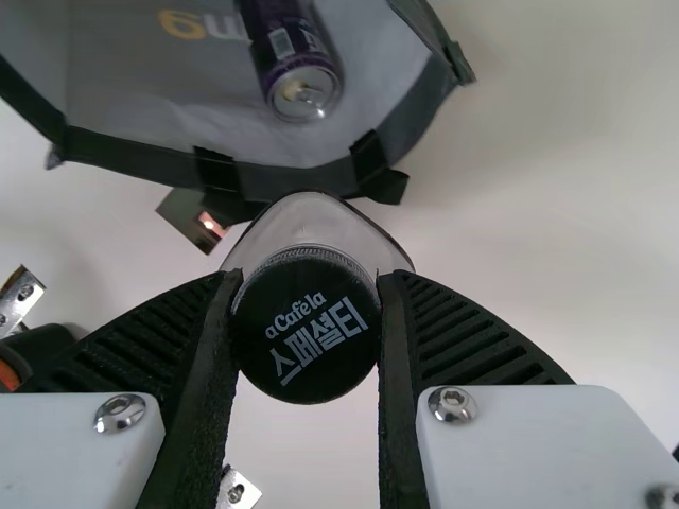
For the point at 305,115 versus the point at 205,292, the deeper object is the point at 305,115.
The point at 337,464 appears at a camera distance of 33.7 centimeters.
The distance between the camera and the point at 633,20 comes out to 35.2 centimeters.
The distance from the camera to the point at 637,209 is 33.2 centimeters.
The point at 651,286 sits 32.3 centimeters from the camera.
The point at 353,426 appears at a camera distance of 33.9 centimeters.
